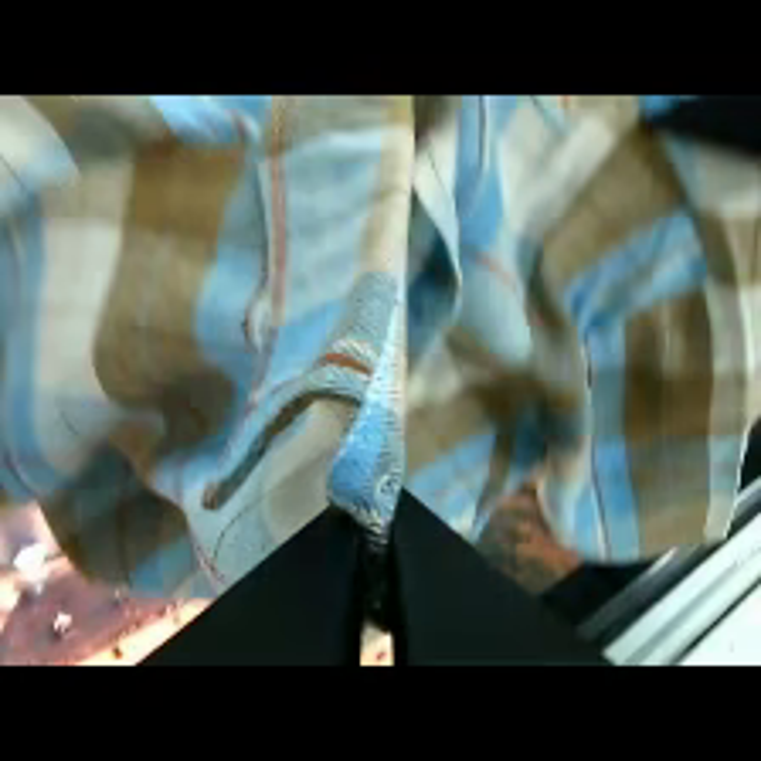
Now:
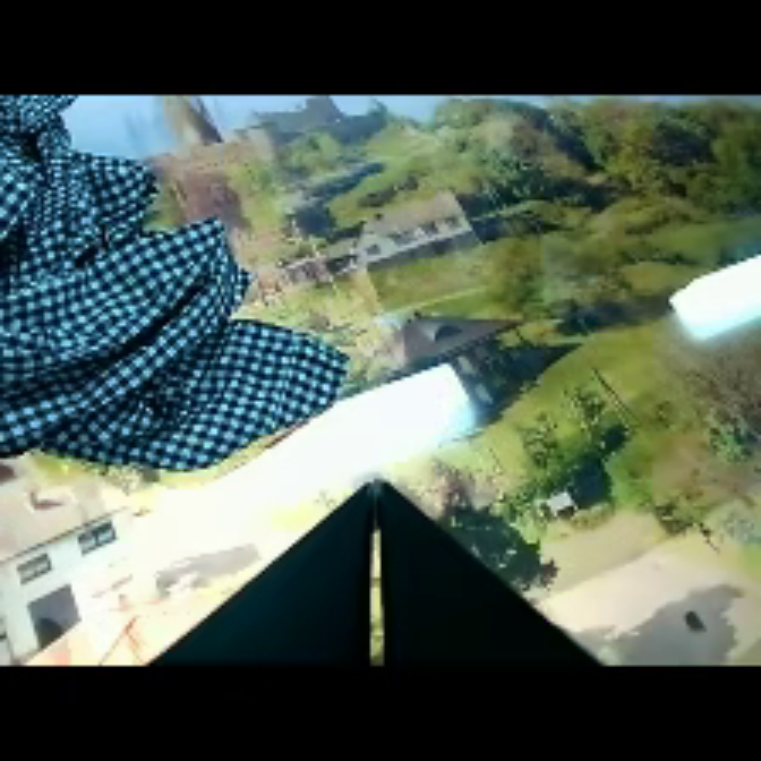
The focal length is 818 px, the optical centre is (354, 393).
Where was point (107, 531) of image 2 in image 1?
moved
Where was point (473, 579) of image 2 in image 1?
on the gripper
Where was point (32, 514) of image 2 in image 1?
out of view
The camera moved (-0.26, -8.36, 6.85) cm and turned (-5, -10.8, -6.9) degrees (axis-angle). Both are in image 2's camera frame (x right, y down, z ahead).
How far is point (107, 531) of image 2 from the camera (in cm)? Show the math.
Match in image 1: it moved, so can't triangulate
Depth ≈ 12.9 cm
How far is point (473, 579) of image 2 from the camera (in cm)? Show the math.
Match in image 1: it moves with the camera, so can't triangulate
Depth ≈ 12.4 cm
